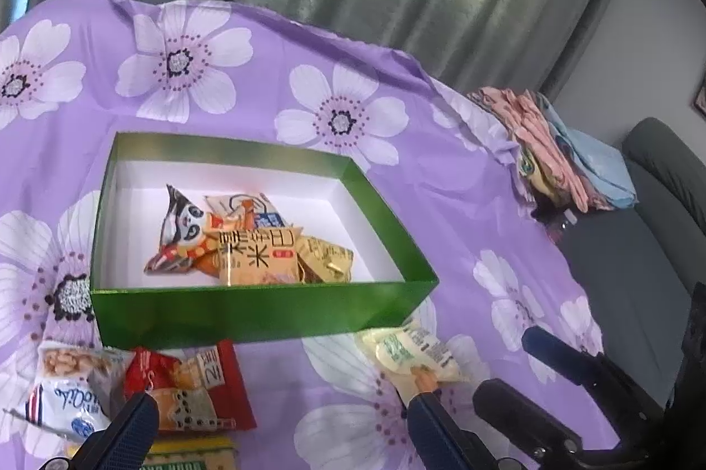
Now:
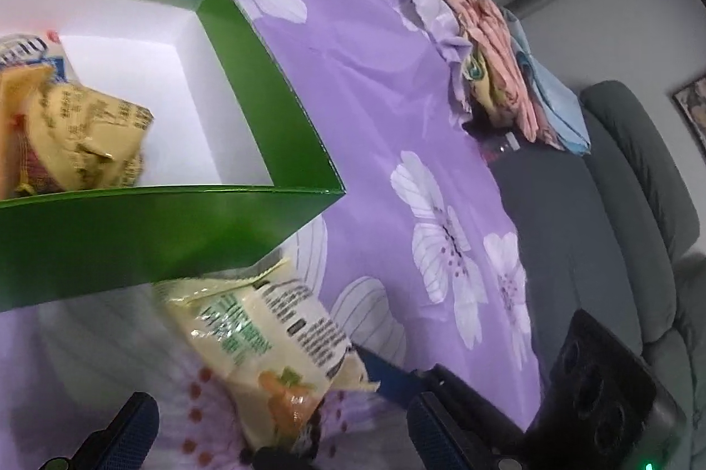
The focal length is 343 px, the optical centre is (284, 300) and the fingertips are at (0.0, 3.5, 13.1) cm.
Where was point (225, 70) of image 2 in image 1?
[365, 215]
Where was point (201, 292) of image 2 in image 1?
[379, 333]
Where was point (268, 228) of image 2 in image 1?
[404, 304]
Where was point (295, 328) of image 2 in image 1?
[424, 347]
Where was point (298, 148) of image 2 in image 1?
[413, 259]
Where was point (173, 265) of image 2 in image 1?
[364, 323]
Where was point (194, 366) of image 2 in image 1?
[377, 371]
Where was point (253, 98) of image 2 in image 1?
[386, 236]
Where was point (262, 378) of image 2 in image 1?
[411, 369]
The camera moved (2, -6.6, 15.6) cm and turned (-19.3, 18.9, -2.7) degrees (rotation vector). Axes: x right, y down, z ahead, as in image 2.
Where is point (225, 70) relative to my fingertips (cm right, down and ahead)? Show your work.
Same point in image 1: (365, 215)
Lens distortion: too large to triangulate
Depth by eye: about 16.5 cm
Right of the camera: about -3.4 cm
Down from the camera: about -13.4 cm
Offset = (right, down, depth) - fingertips = (-3.4, -13.4, 16.5) - (0.0, 3.5, 13.1) = (-3.4, -16.9, 3.4) cm
Between the fingers? no
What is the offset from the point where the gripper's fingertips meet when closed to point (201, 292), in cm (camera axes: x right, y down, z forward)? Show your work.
Same point in image 1: (379, 333)
Lens distortion: small
With the camera's turn undone = (379, 333) rotated by (19.3, -18.9, 2.7) degrees = (264, 217)
Shift in y = 217 - 292 = -75 px
Pixels from centre = 217 - 300 = -83 px
Depth = (focal length * move down - pixels from centre * move ahead) / shift = (343 * (-6.6) - (-83) * 15.6) / (-75) = (-2263.8 - (-1294.8)) / (-75) = -969 / (-75) = 12.9 cm
Right of the camera = (x - centre x) * depth / focal length = (201 - 284) * 12.9 / 343 = -3.1 cm
Down from the camera = (y - centre y) * depth / focal length = (292 - 300) * 12.9 / 343 = -0.3 cm
Offset = (right, down, depth) - fingertips = (-3.1, -0.3, 12.9) - (0.0, 3.5, 13.1) = (-3.1, -3.8, -0.2) cm
Between the fingers? no
